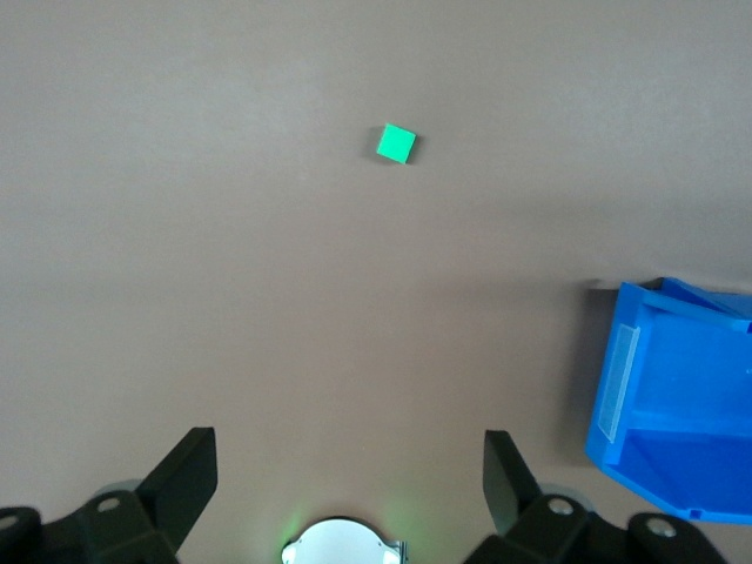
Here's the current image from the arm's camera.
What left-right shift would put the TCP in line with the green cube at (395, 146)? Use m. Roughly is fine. Right 0.03 m.
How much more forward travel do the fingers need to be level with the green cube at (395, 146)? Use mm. 390 mm.
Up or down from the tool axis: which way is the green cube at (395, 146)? Up.
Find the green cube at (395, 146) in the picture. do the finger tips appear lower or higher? Lower.
